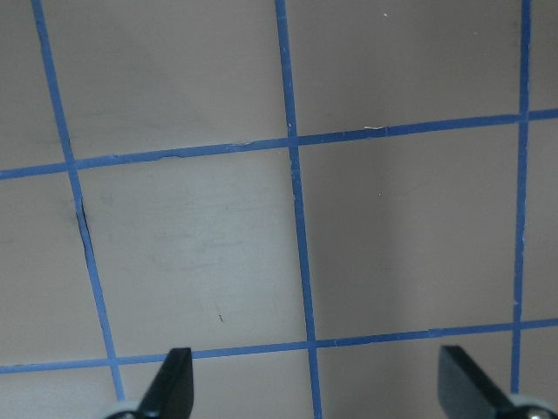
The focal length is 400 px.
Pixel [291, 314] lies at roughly 47 cm from the camera.
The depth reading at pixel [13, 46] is 41 cm.
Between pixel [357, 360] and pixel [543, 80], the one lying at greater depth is pixel [357, 360].
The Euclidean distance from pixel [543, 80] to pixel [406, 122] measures 14 cm.
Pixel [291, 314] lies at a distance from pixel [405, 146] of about 23 cm.
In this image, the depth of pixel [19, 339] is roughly 48 cm.
